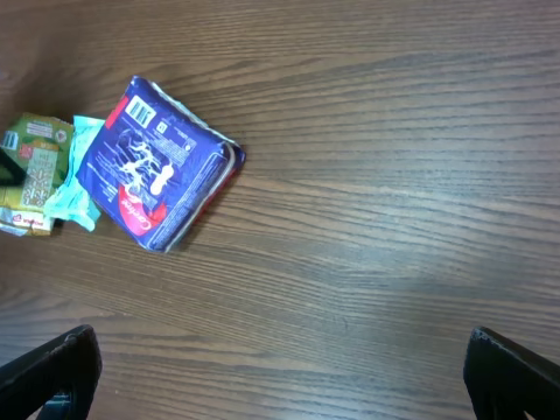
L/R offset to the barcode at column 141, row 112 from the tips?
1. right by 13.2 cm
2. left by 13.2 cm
2.
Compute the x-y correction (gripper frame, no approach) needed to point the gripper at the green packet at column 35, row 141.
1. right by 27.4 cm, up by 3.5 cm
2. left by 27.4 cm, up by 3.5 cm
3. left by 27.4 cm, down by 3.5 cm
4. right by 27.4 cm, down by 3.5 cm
3.
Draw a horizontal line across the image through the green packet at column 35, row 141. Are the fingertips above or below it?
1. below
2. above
1.
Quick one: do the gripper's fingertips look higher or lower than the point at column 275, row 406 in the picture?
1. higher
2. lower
1.
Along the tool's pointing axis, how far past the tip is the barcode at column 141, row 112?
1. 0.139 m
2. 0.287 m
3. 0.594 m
2.
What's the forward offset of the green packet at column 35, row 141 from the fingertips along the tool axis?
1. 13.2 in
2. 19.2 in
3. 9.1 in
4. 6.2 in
1.
